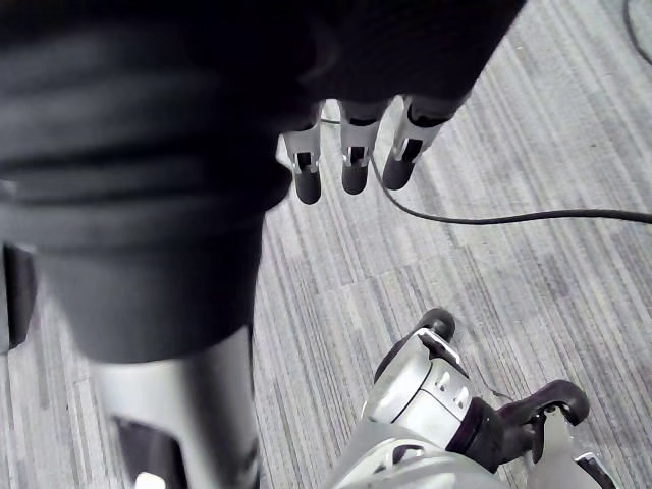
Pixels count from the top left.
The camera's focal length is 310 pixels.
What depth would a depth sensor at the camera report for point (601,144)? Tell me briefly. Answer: About 542mm.
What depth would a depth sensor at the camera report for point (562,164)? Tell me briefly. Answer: About 556mm.
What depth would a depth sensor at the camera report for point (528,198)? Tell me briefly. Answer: About 563mm.
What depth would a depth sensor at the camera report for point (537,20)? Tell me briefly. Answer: About 609mm.
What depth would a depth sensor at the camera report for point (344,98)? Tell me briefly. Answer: About 79mm.
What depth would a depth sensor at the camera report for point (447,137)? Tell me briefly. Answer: About 613mm.
